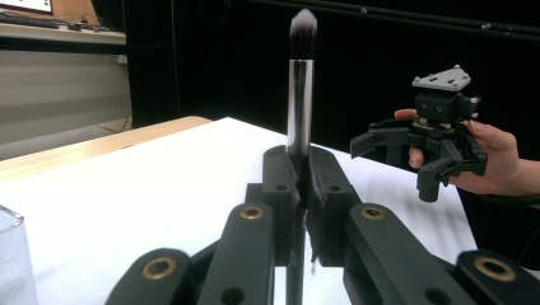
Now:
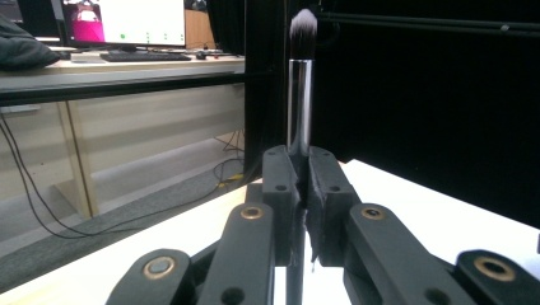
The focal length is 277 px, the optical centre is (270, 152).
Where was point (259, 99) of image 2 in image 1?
[146, 77]
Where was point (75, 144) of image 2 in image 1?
out of view
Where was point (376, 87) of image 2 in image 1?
[266, 66]
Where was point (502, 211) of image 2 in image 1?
hidden
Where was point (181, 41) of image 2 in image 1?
[45, 6]
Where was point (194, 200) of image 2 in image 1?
hidden
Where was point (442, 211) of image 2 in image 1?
hidden
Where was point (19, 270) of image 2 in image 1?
out of view
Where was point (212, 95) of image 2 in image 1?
[92, 74]
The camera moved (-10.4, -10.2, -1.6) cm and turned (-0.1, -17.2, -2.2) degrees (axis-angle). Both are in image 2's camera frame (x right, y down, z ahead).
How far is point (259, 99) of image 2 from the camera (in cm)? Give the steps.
Match in image 1: (146, 77)
Lens distortion: small
With the camera's turn undone = (146, 77) rotated by (0.1, 17.2, 2.2) degrees = (239, 80)
Shift in x = 239 - 259 = -20 px
Pixels from centre = 239 - 270 = -31 px
Depth = (focal length × move right - pixels from centre × move ahead) / shift = (277 × (-10.4) - (-31) × (-1.6)) / (-20) = (-2880.8 - 49.6) / (-20) = -2930.4 / (-20) = 146.5 cm
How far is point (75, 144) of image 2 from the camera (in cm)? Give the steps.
Match in image 1: out of view, so can't triangulate
Estimated depth ≈ 120.9 cm
